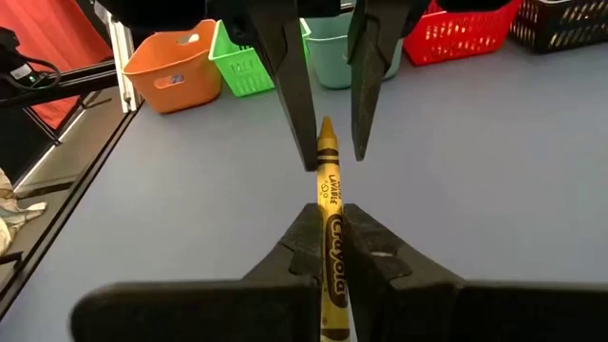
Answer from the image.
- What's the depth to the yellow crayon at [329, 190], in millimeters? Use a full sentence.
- The estimated depth of the yellow crayon at [329, 190] from the camera is 107 millimeters.
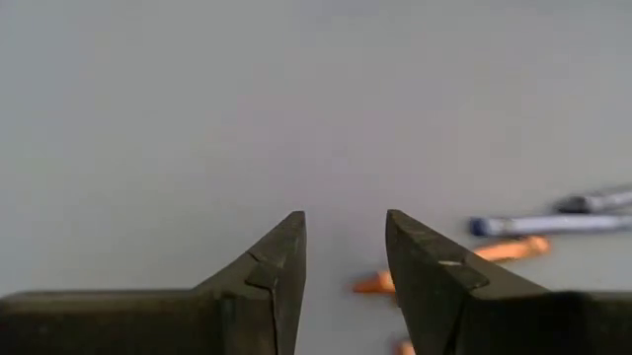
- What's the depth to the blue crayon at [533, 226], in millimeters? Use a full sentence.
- The estimated depth of the blue crayon at [533, 226] from the camera is 150 millimeters.
